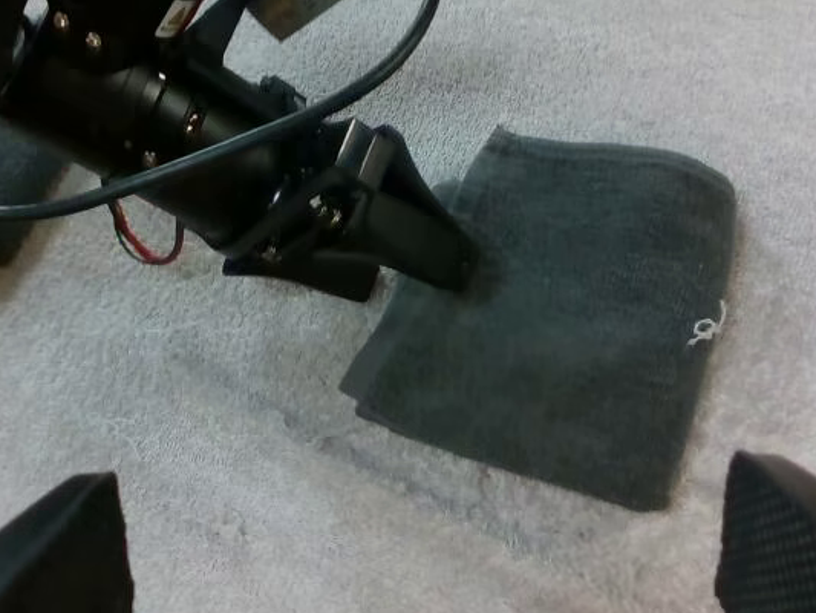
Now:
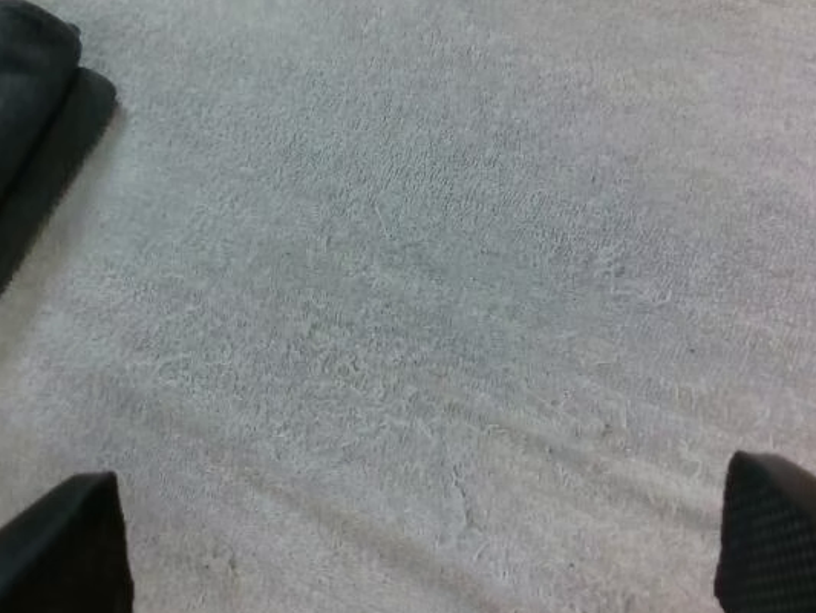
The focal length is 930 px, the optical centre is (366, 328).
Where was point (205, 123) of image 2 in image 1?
hidden
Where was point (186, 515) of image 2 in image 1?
[195, 482]
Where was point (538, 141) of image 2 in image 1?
[552, 106]
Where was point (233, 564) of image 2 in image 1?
[243, 531]
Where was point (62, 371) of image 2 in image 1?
[71, 338]
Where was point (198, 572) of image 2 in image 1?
[208, 538]
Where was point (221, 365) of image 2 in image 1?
[230, 333]
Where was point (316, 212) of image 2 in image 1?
hidden
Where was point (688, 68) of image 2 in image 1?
[706, 31]
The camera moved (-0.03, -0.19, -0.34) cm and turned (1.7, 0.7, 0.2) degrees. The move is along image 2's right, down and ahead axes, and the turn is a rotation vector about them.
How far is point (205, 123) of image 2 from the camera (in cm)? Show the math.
Same point in image 1: hidden, so can't triangulate
Depth ≈ 55.4 cm
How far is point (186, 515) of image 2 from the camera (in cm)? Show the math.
Same point in image 1: (195, 482)
Lens distortion: small
Without the rotation = (195, 482) rotated by (-1.7, -0.7, -0.2) degrees = (183, 512)
Disparity in x = 183 - 186 = -3 px, too small to triangulate
Depth ≈ 45.7 cm
